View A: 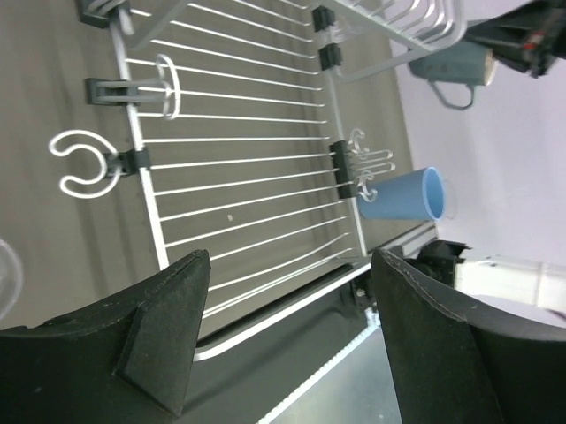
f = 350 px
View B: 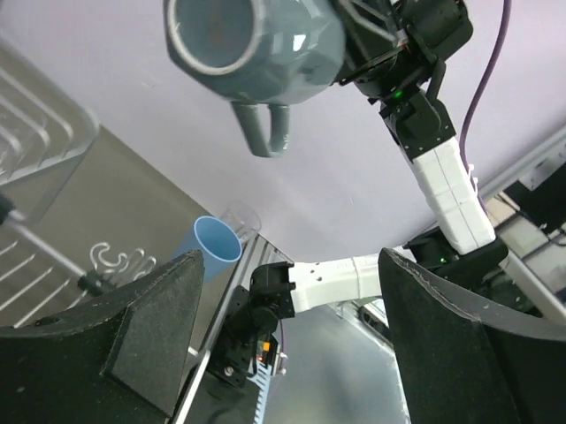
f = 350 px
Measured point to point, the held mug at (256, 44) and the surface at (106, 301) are 13.0 cm apart.
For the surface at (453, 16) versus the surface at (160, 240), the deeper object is the surface at (160, 240).
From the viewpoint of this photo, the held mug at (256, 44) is 16.3 cm away.
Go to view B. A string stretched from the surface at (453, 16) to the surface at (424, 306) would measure 33.2 cm.
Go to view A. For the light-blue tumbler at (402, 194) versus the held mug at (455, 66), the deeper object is the light-blue tumbler.
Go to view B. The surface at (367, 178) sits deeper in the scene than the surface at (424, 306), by 68.0 cm.
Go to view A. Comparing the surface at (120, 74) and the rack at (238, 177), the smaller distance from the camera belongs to the surface at (120, 74).
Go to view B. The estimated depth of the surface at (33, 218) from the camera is 47.6 cm.
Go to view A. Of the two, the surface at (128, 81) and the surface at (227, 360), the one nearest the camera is the surface at (128, 81).
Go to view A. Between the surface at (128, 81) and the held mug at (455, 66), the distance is 41.2 cm.
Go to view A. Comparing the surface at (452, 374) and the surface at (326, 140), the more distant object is the surface at (326, 140).
